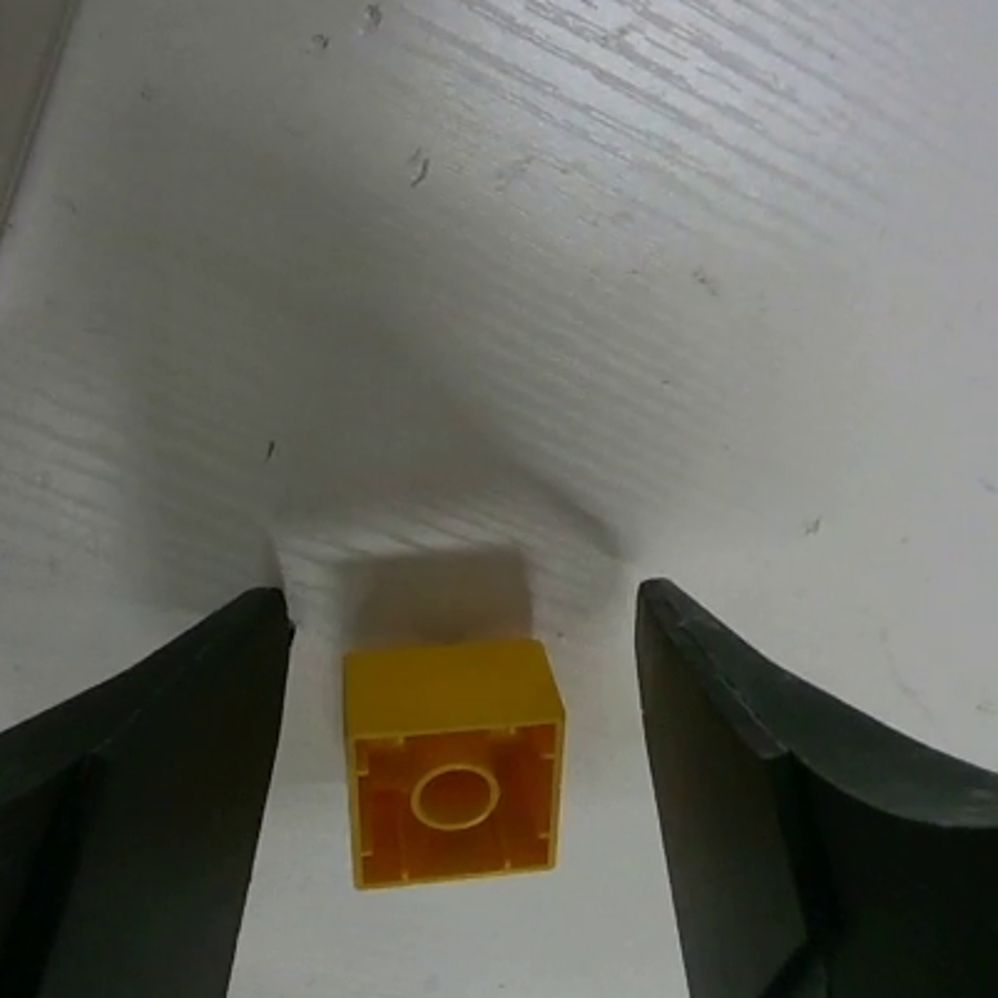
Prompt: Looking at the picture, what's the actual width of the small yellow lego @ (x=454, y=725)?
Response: 3.0 centimeters

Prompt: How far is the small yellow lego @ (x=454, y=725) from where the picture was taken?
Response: 13.9 centimeters

